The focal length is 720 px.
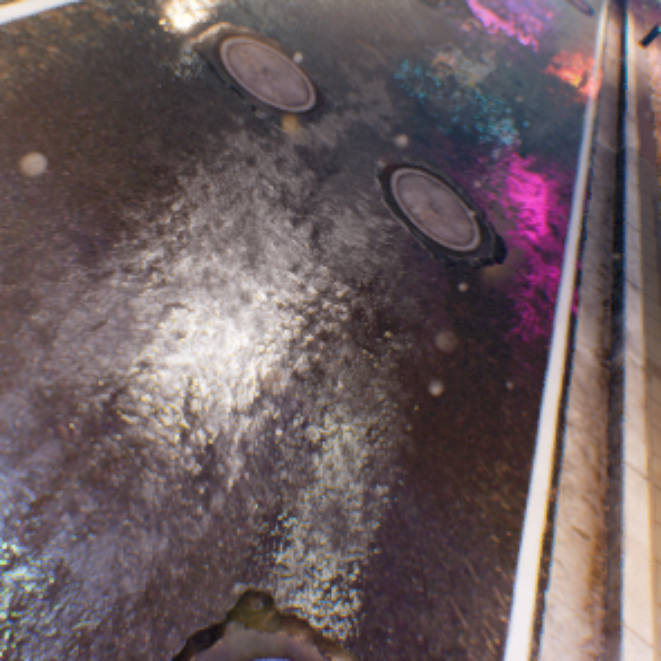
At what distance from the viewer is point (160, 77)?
5.60 metres

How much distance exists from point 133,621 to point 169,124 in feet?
11.6

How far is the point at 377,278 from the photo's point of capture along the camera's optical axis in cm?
567

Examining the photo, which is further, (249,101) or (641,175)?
(641,175)

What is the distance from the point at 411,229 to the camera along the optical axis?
21.0ft

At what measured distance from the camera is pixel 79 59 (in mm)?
5148

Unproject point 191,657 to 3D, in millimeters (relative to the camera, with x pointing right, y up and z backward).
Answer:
(-610, -1381, -3279)

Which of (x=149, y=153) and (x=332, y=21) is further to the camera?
(x=332, y=21)

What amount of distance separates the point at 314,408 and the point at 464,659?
1528 millimetres

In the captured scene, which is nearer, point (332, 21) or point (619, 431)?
point (619, 431)

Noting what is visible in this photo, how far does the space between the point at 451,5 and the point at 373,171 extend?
6.25 m

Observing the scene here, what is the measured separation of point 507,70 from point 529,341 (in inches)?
239

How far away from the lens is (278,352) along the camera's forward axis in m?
4.60

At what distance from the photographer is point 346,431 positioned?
455cm

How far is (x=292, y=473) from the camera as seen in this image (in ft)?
13.6

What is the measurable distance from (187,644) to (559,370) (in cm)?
414

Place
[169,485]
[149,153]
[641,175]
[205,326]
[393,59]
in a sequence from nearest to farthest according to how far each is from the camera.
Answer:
[169,485] → [205,326] → [149,153] → [393,59] → [641,175]

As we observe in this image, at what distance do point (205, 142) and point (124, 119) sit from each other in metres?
0.67

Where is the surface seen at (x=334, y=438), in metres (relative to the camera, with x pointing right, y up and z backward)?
(0.01, -0.62, -4.47)

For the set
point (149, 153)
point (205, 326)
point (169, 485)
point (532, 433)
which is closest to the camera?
point (169, 485)

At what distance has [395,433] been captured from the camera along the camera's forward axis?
4.79 metres

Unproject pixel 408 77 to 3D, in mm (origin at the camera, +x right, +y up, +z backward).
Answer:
(951, 3111, -8484)

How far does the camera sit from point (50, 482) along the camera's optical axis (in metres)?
3.31
